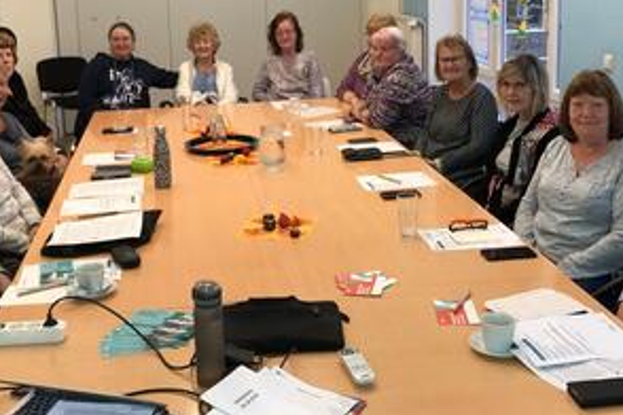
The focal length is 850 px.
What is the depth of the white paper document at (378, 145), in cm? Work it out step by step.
Opposite edges: (338, 149), (404, 146)
True span ≈ 28.8 cm
Span in the image = √((404 - 338)² + (149 - 146)²) = 66 px
Depth = focal length · true span / span in the image = 850 · 28.8 / 66 = 370.9 cm
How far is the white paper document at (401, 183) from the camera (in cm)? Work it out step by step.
Opposite edges: (358, 184), (434, 179)
True span ≈ 27.9 cm
Span in the image = √((434 - 358)² + (184 - 179)²) = 76 px
Depth = focal length · true span / span in the image = 850 · 27.9 / 76 = 312.0 cm
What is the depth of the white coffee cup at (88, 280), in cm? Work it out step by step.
Opposite edges: (90, 261), (90, 296)
True span ≈ 8.8 cm
Span in the image = 296 - 261 = 35 px
Depth = focal length · true span / span in the image = 850 · 8.8 / 35 = 213.7 cm
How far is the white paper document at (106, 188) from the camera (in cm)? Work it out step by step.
Opposite edges: (69, 189), (144, 185)
True span ≈ 27.8 cm
Span in the image = √((144 - 69)² + (189 - 185)²) = 75 px
Depth = focal length · true span / span in the image = 850 · 27.8 / 75 = 315.1 cm
